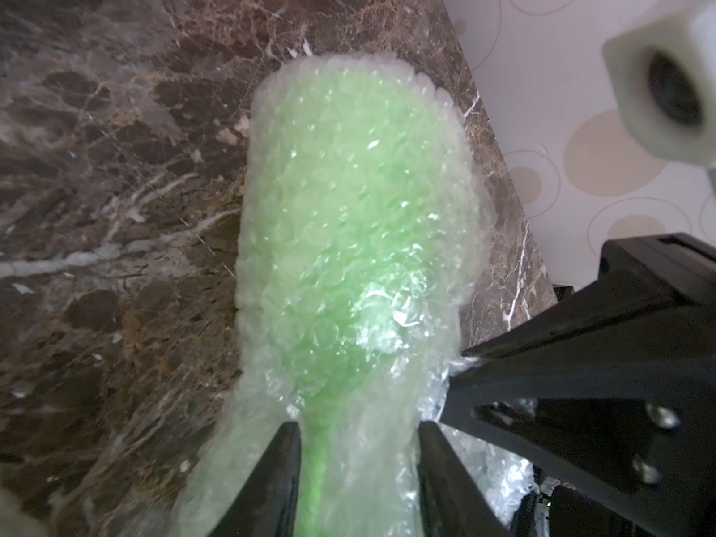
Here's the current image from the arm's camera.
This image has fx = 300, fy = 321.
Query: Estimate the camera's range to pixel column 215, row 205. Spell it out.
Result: one hundred forty-eight millimetres
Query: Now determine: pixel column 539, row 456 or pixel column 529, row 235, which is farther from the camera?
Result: pixel column 529, row 235
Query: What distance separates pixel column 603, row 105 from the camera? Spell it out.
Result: three hundred fifty-nine millimetres
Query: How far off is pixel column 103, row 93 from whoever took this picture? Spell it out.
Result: one hundred twenty-six millimetres
